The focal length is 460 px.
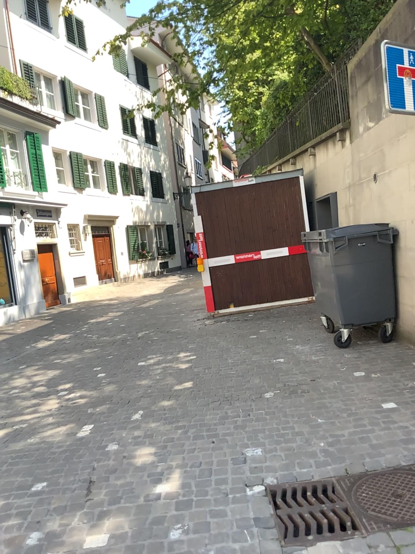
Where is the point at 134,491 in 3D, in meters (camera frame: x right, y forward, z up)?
(-0.43, 2.67, -1.25)

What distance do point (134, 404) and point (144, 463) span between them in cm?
122

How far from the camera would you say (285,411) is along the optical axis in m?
3.57

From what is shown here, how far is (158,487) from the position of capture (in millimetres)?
2684

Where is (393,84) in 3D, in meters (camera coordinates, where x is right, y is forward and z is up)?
(1.50, 3.72, 1.54)

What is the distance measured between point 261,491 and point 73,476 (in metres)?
1.24

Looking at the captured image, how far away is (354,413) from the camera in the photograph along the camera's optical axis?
334 cm

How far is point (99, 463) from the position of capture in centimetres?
309

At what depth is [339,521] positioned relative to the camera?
2.19 meters

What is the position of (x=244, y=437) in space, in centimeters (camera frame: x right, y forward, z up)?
(25, 321, -113)

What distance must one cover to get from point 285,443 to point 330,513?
78cm

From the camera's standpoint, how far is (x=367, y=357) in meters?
4.60

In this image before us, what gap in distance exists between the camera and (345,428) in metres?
3.13

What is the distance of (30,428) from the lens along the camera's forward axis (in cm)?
393

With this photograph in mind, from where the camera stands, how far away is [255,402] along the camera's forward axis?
12.6ft
